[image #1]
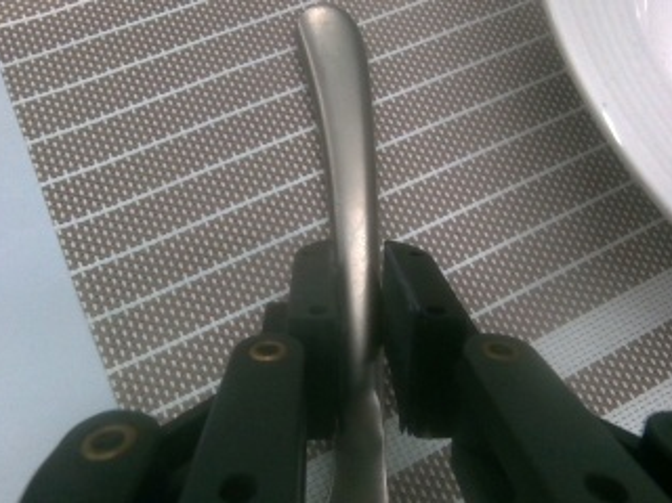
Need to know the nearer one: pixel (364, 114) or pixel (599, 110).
pixel (599, 110)
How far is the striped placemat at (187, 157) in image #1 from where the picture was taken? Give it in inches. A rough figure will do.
5 inches
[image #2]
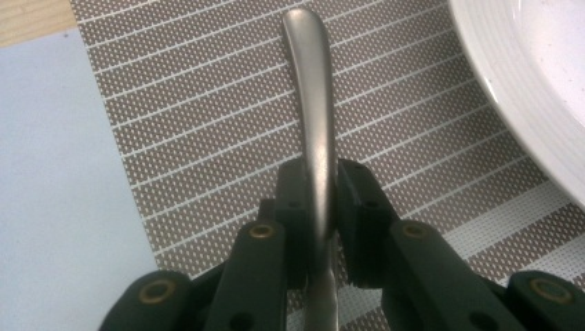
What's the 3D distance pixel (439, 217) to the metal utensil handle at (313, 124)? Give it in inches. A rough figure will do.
2 inches
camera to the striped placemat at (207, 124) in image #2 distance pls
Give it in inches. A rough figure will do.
5 inches
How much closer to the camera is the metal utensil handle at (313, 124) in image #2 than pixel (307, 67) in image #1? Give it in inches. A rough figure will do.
1 inch
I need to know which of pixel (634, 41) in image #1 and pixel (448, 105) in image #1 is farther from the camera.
pixel (448, 105) in image #1
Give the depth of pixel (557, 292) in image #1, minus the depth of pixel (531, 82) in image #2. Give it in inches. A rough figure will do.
1 inch
